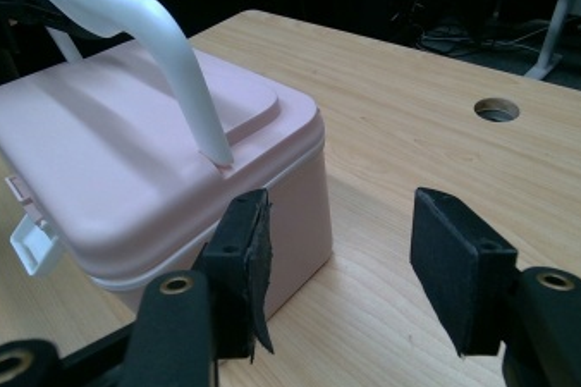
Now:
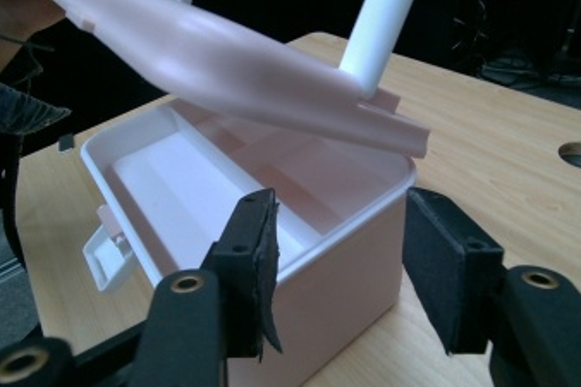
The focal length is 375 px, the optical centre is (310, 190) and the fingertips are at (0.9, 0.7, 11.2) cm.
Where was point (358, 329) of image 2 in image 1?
[296, 285]
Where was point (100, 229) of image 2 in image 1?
[25, 218]
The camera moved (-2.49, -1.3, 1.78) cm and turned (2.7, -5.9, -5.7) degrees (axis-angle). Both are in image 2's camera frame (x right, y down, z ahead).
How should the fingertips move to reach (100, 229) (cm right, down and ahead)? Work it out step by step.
Same point in image 1: (25, 218)
Lens distortion: small
Corrected for the turn = (25, 218) rotated by (-2.7, 5.9, 5.7) degrees = (79, 208)
Parallax in x = 79 - 100 = -21 px
Pixels from centre = 79 - 310 = -231 px
Depth = (focal length * move right - pixels from centre * move ahead) / parallax = (375 * (-2.49) - (-231) * 1.78) / (-21) = (-933.75 - (-411.18)) / (-21) = -522.57 / (-21) = 24.9 cm
Right of the camera ≈ -14.1 cm
Down from the camera ≈ 2.6 cm
Offset = (right, down, depth) - fingertips = (-14.1, 2.6, 24.9) - (0.9, 0.7, 11.2) = (-15.0, 1.9, 13.7) cm
Between the fingers? no
